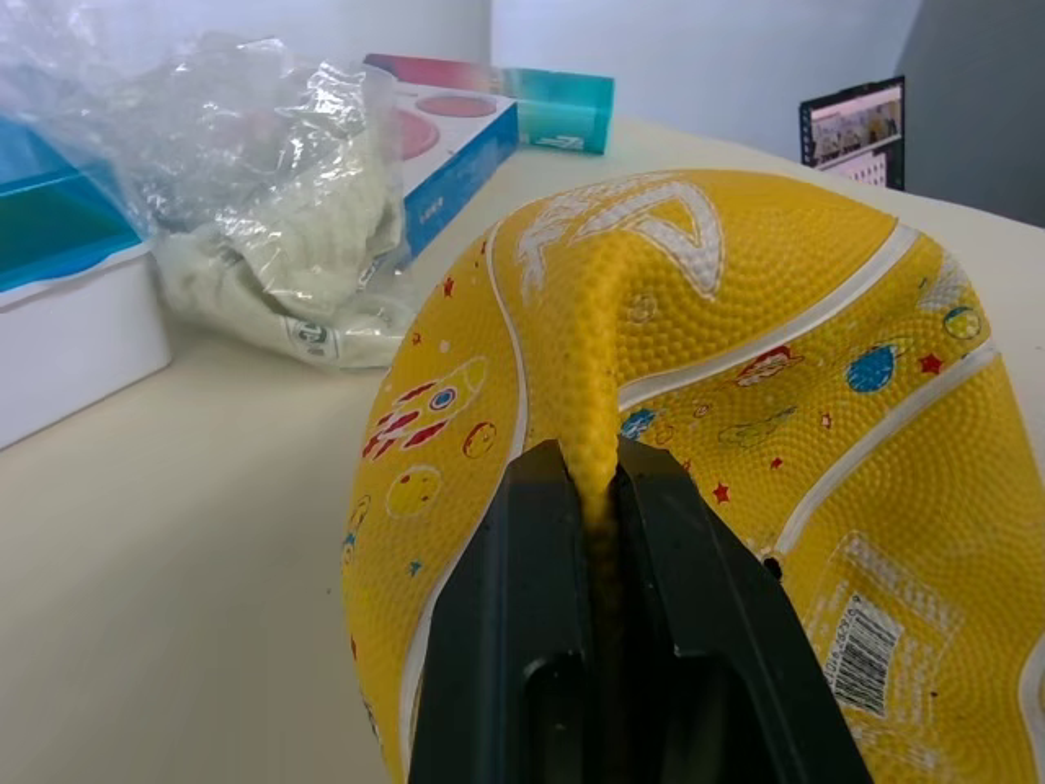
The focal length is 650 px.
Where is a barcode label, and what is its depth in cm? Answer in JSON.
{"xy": [869, 636], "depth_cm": 14.5}
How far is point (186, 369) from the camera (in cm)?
30.5
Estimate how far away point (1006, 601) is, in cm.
14.2
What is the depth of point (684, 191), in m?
0.11
